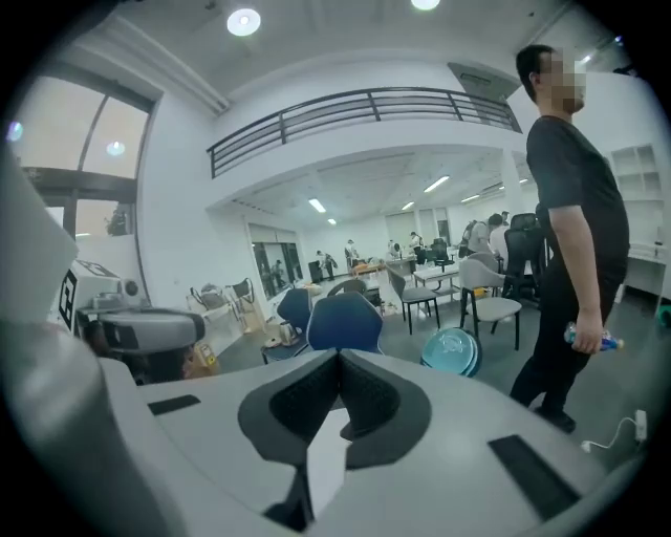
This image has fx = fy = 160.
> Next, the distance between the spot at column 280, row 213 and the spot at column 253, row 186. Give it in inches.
112.0 inches
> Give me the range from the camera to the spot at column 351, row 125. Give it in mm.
2141 millimetres
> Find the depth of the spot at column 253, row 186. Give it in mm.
2363 millimetres
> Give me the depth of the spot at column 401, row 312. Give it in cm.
258.4 centimetres
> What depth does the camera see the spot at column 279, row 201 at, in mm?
4067 millimetres
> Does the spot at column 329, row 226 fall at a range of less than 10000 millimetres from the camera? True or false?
true
